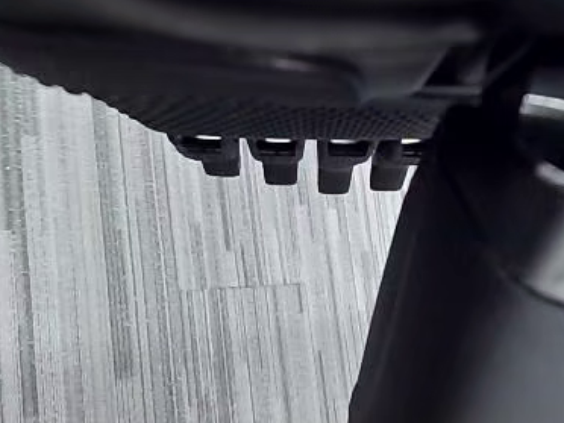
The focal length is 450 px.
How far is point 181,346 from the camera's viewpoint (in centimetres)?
77.2

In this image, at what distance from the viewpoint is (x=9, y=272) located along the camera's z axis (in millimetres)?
616

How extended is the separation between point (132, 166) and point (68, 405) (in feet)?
1.222

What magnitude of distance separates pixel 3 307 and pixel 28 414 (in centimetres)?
14.2

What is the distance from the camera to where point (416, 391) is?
0.057m

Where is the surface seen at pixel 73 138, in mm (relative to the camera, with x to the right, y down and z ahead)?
(-309, -107, 711)

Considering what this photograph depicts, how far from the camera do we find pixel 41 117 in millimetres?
684

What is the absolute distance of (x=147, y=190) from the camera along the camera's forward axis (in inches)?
30.88

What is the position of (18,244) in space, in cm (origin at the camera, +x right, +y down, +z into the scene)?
(-34.8, 4.6, 63.1)

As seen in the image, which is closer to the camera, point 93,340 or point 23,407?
point 23,407

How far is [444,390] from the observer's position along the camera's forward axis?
54mm

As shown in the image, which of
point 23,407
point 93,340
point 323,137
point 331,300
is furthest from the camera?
point 331,300

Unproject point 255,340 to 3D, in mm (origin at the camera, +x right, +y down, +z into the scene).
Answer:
(-52, 251, 870)

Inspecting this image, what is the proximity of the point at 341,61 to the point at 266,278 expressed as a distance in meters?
0.877

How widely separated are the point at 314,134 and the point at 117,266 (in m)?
0.703

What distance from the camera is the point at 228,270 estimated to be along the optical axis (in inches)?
33.90

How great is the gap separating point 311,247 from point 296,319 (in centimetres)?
16.2

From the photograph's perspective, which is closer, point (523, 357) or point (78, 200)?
point (523, 357)

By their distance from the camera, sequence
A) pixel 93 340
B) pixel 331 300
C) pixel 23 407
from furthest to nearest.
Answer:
pixel 331 300 → pixel 93 340 → pixel 23 407

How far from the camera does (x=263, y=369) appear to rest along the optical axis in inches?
34.14

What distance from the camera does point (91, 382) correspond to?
658mm

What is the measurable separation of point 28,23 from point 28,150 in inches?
27.28

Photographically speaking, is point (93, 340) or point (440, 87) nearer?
point (440, 87)
